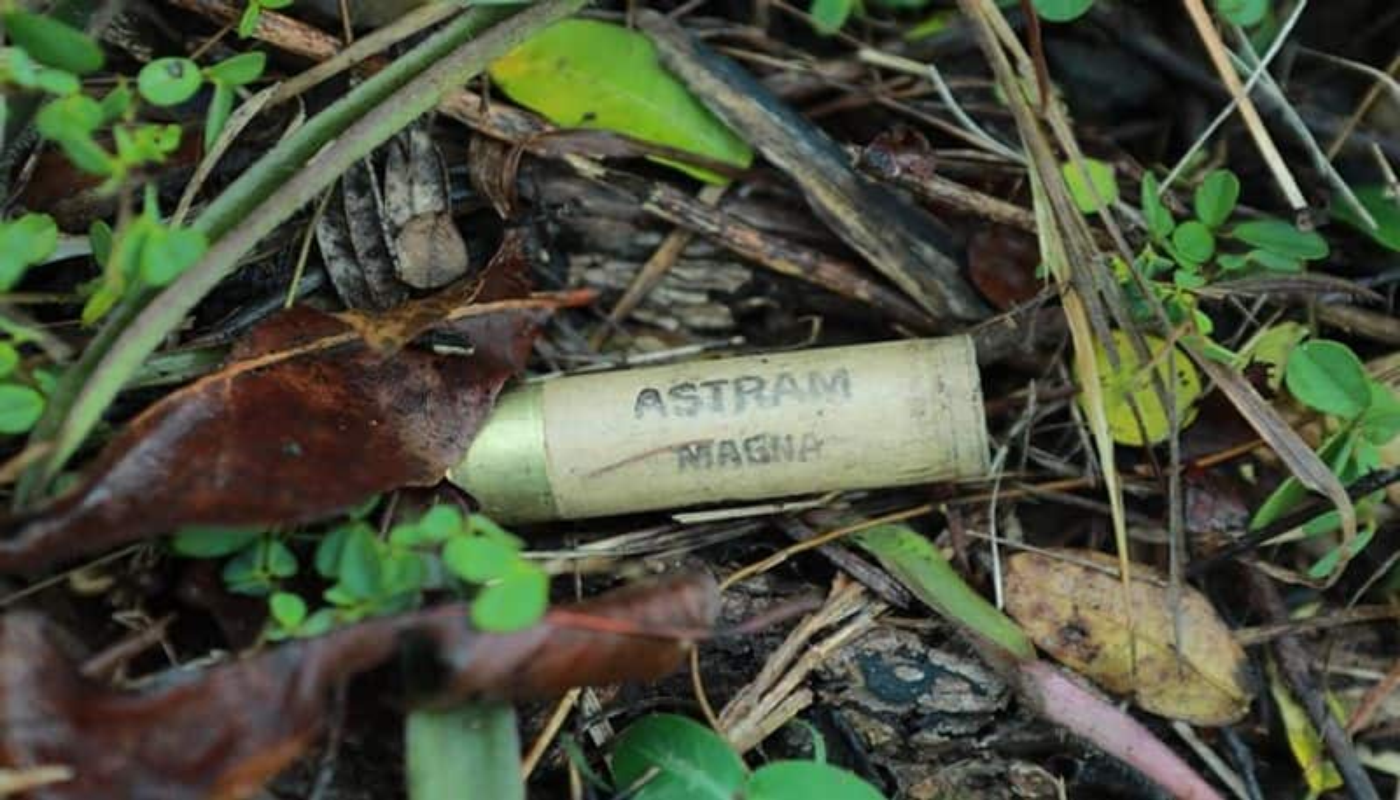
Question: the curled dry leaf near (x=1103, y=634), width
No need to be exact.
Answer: I'd say 15 millimeters.

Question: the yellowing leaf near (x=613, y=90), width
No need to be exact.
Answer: I'd say 13 millimeters.

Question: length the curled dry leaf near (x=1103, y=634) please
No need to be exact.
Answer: It comes to about 33 millimeters.

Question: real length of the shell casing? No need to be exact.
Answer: Around 63 millimeters long.

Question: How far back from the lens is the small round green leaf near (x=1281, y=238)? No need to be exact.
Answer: It's about 271 millimeters away.

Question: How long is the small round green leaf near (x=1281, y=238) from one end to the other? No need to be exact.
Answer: It comes to about 12 millimeters.

